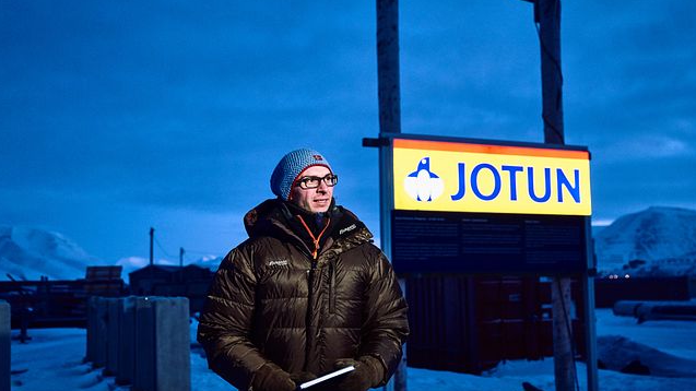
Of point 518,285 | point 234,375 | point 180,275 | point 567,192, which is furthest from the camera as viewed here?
point 180,275

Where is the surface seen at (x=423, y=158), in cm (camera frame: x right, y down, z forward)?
(79, -38, 713)

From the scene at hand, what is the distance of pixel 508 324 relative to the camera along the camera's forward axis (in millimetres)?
13459

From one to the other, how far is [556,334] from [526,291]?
5.38 m

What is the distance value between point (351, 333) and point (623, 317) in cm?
3235

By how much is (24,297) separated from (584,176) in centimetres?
1794

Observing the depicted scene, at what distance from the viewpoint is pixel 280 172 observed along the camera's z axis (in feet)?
9.87

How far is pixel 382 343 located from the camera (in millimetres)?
2934

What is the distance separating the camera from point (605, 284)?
141 feet

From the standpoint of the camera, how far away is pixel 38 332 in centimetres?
2288

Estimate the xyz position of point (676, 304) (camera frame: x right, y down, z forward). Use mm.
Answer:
(13777, 4553, 28514)

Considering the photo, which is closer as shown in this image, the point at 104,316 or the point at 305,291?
the point at 305,291

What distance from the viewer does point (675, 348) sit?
54.8ft

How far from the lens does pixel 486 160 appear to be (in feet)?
24.6

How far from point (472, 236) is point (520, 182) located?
920 mm

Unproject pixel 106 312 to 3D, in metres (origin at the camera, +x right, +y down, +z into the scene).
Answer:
(-3.97, 1.93, 11.21)

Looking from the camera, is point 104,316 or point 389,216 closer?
point 389,216

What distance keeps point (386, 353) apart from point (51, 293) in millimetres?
25651

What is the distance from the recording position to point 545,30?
29.1 feet

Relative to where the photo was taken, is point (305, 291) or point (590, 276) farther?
point (590, 276)

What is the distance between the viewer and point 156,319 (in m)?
6.68

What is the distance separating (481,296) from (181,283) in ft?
60.8

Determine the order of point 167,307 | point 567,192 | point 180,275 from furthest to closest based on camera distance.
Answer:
point 180,275, point 567,192, point 167,307
